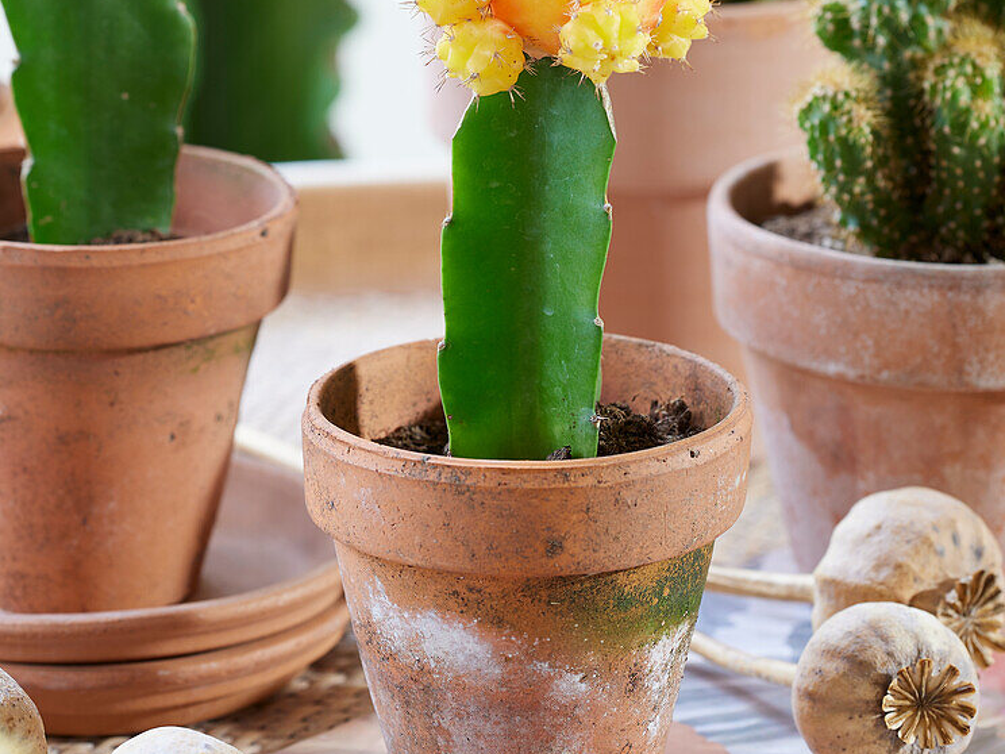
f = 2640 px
What is the depth value of the column cactus with spines at pixel <543, 118>, in centimetres?
~52.8 centimeters

What depth would a depth sensor at the camera report for the rim of clay pot at pixel <523, 483>, in centimetres?
~52.3 centimeters

Give the depth of the dried poppy seed pod at pixel <885, 693> relative to the camera. [centimetres]
~56.2 centimeters

